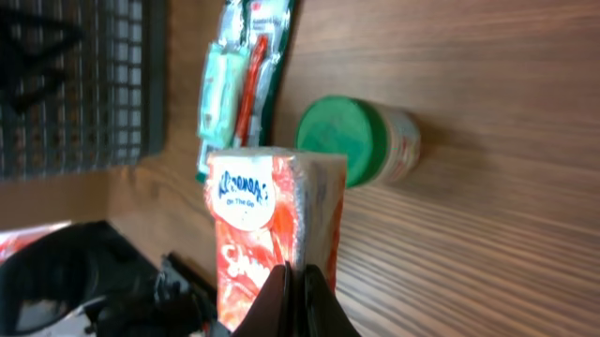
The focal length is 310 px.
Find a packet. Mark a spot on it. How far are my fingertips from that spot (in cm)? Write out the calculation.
Where the fingertips would meet: at (296, 279), depth ≈ 9.5 cm
Packet: at (274, 192), depth ≈ 9.6 cm
Forward = object depth − fingertip depth = 9.6 − 9.5 = 0.1 cm
Right of the fingertips ≈ -0.7 cm
Down from the fingertips ≈ -2.7 cm
Straight-line distance = √(forward² + right² + down²) = √(0.1² + (-0.7)² + (-2.7)²) = 2.8 cm
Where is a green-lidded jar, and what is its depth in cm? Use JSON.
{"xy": [352, 127], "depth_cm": 19.4}
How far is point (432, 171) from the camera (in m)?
0.244
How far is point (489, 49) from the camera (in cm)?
21.3
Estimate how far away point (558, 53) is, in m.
0.189
